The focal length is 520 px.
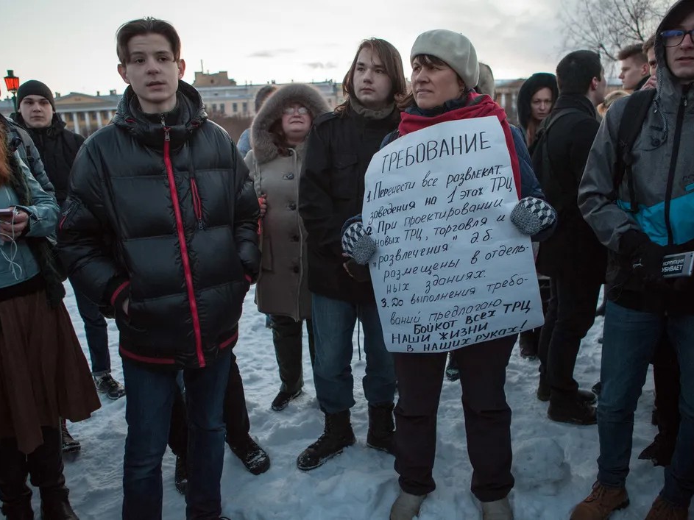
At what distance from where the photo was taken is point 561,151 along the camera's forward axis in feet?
10.3

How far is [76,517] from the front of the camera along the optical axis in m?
2.64

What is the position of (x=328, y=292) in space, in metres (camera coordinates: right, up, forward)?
(-0.10, -0.18, 2.87)

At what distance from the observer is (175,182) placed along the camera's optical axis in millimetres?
2130

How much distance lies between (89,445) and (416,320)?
2435 mm

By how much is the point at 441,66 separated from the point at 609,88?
36.6m

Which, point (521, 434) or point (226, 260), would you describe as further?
point (521, 434)

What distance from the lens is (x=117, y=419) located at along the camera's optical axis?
11.9ft

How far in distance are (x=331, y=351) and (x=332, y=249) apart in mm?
611

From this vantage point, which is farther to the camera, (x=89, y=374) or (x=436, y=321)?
(x=89, y=374)

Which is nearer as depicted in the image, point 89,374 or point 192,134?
point 192,134

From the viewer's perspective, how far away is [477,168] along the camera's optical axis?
2.10 metres

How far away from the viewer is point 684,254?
2.03 m

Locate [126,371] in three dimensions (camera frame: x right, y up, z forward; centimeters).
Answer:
(-95, -48, 223)

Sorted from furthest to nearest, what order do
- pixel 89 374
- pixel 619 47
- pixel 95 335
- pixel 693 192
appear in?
pixel 619 47 → pixel 95 335 → pixel 89 374 → pixel 693 192

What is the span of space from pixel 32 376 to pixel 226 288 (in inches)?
43.2

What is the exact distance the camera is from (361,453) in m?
3.06

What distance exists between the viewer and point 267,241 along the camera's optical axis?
3.42m

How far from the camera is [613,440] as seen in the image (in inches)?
94.8

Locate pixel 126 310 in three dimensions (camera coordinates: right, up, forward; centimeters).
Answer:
(-88, -20, 208)

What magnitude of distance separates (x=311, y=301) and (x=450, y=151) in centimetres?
158

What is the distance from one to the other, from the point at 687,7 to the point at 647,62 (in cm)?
265

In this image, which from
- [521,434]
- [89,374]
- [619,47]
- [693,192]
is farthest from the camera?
[619,47]
